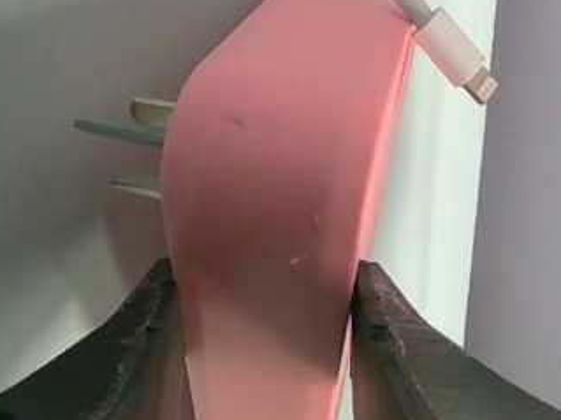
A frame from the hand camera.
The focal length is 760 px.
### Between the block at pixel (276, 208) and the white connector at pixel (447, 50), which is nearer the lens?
block

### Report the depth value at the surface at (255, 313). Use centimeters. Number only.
12.8

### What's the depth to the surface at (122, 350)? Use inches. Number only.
3.9

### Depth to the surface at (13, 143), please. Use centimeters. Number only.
12.3

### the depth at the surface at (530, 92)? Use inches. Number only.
19.3

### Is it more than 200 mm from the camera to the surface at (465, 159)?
yes

